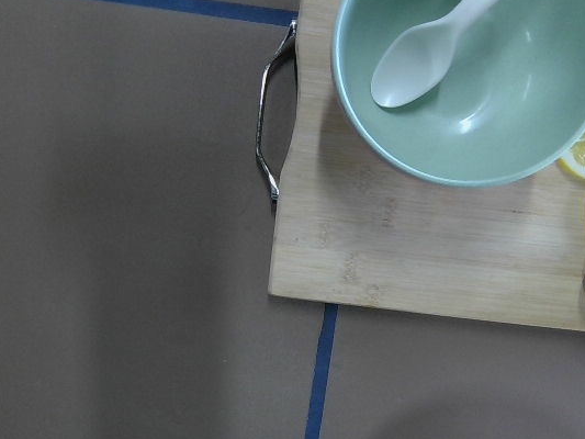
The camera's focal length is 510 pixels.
how far away is the spot at 369,228 from the camera in this shot
Roughly 32.4 cm.
ok so the spot at 143,435 and the spot at 397,68, which one is further away from the camera in this shot
The spot at 143,435.
Range to the spot at 459,292?
Roughly 32.6 cm.
Estimate the camera's range to the spot at 250,251.
Roughly 33.7 cm.
Need depth of the spot at 51,103 from the camera.
Roughly 33.5 cm.
I want to know how far the spot at 582,276 is from the camera.
Roughly 32.5 cm.
